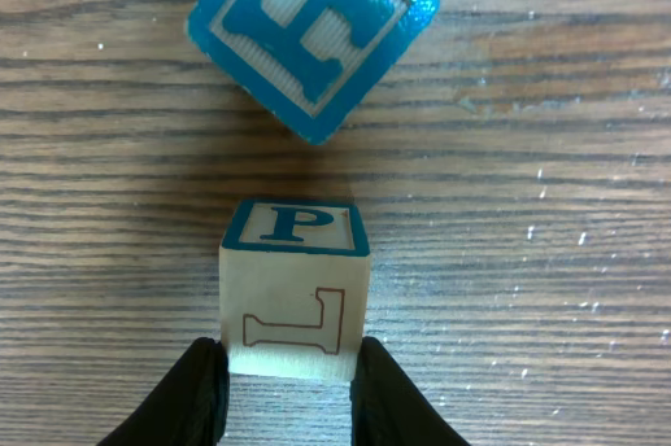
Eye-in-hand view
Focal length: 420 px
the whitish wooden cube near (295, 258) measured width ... 1 inch
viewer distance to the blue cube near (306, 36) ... 3 inches
